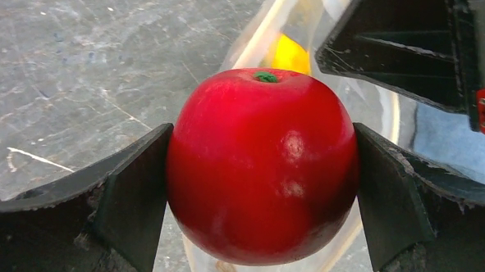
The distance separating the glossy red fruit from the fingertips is 51 mm.
